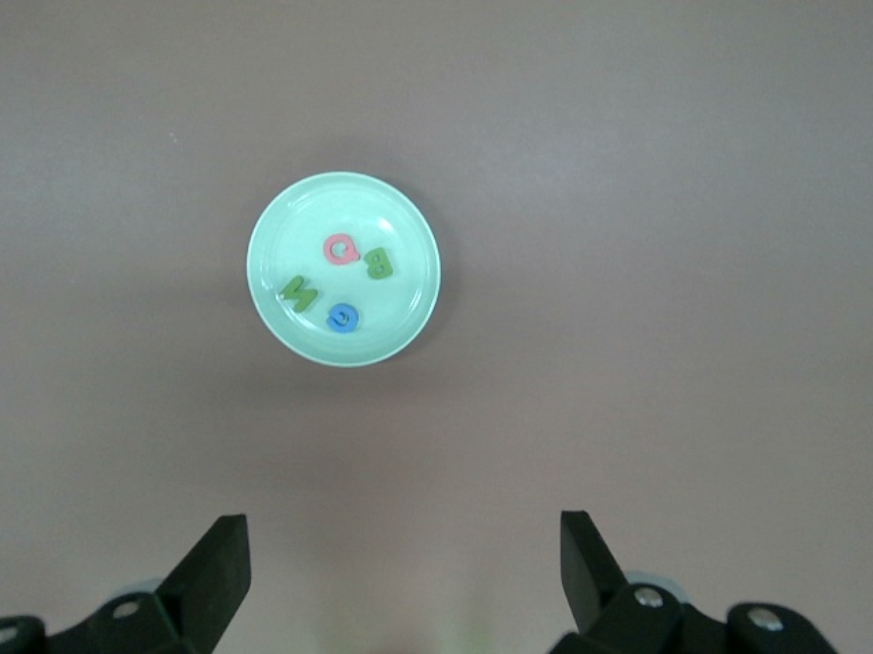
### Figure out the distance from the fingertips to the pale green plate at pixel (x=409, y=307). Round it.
41 centimeters, roughly.

